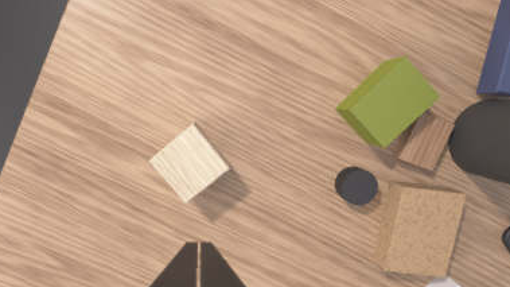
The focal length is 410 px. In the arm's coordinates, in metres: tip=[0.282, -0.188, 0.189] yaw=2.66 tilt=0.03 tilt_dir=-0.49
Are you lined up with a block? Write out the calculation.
Block: at (190, 162)
Where the gripper would land: (205, 181)
Offset right in the image ≈ -0.011 m
Offset up in the image ≈ 0.015 m
Image right, in the arm's axes = (cos(yaw), sin(yaw)) = (cos(2.66), sin(2.66)) = (-0.886, 0.463)
Image up, in the arm's axes = (-sin(yaw), cos(yaw)) = (-0.463, -0.886)
Move = offset right × image right + offset up × image up = -0.011 × (-0.886, 0.463) + 0.015 × (-0.463, -0.886) = (0.003, -0.018) m
Goal = tip + move = (0.282, -0.188) + (0.003, -0.018) = (0.285, -0.206) m
Length of the move = √(0.003² + (-0.018)²) = 0.018 m
Lined up (within 0.02 m)? 0.018 < 0.02, so yes
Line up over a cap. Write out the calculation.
Cap: at (355, 185)
Where the gripper would land: (205, 181)
Offset right in the image ≈ 0.129 m
Offset up in the image ≈ -0.006 m
Image right, in the arm's axes = (cos(yaw), sin(yaw)) = (cos(2.66), sin(2.66)) = (-0.886, 0.463)
Image up, in the arm's axes = (-sin(yaw), cos(yaw)) = (-0.463, -0.886)
Move = offset right × image right + offset up × image up = 0.129 × (-0.886, 0.463) + (-0.006) × (-0.463, -0.886) = (-0.112, 0.065) m
Goal = tip + move = (0.282, -0.188) + (-0.112, 0.065) = (0.170, -0.123) m
Length of the move = √((-0.112)² + 0.065²) = 0.129 m
Lined up before moving (within 0.02 m)? 0.129 ≥ 0.02, so no
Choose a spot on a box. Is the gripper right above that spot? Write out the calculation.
Box: at (419, 228)
Where the gripper would land: (205, 181)
Offset right in the image ≈ 0.184 m
Offset up in the image ≈ -0.041 m
Image right, in the arm's axes = (cos(yaw), sin(yaw)) = (cos(2.66), sin(2.66)) = (-0.886, 0.463)
Image up, in the arm's axes = (-sin(yaw), cos(yaw)) = (-0.463, -0.886)
Move = offset right × image right + offset up × image up = 0.184 × (-0.886, 0.463) + (-0.041) × (-0.463, -0.886) = (-0.144, 0.122) m
Goal = tip + move = (0.282, -0.188) + (-0.144, 0.122) = (0.138, -0.066) m
Length of the move = √((-0.144)² + 0.122²) = 0.189 m
Lined up (within 0.02 m)? 0.189 ≥ 0.02, so no
